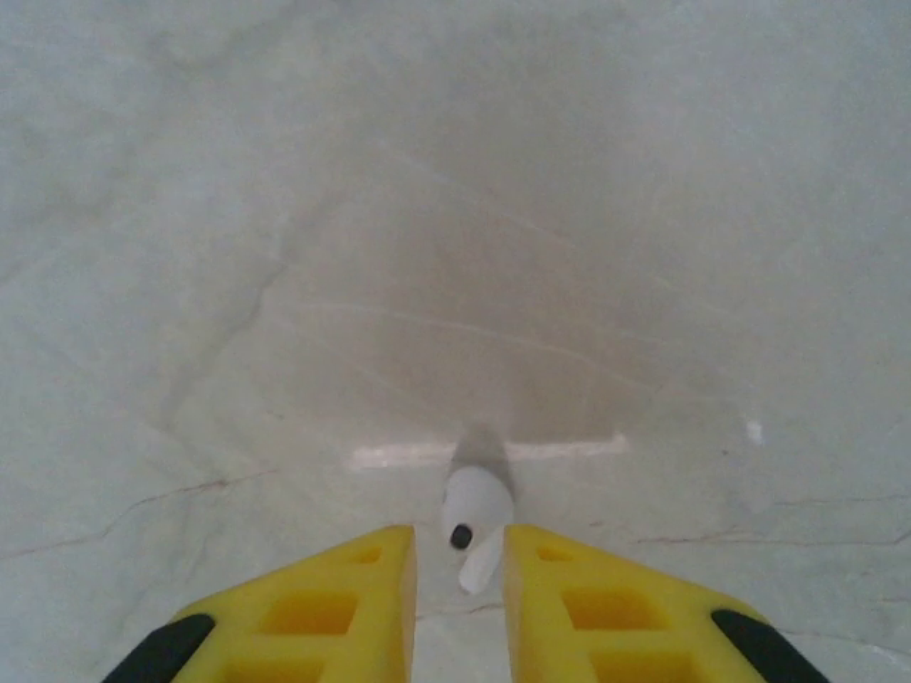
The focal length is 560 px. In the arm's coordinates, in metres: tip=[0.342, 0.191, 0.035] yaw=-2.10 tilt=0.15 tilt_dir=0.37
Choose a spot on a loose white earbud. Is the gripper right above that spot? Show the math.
Loose white earbud: at (477, 520)
Spot straight below the gripper: (467, 494)
Offset right in the picture ≈ 0.003 m
Offset up in the picture ≈ -0.005 m
Picture right, in the arm's axes = (cos(yaw), sin(yaw)) = (cos(-2.10), sin(-2.10)) = (-0.505, -0.863)
Picture up, in the arm's axes = (-sin(yaw), cos(yaw)) = (0.863, -0.505)
Move = offset right · picture right + offset up · picture up = 0.003 · (-0.505, -0.863) + (-0.005) · (0.863, -0.505) = (-0.006, 0.000) m
New position = tip + move = (0.342, 0.191) + (-0.006, 0.000) = (0.336, 0.191) m
Length of the move = √((-0.006)² + 0.000²) = 0.006 m
Lined up (within 0.02 m)? 0.006 < 0.02, so yes
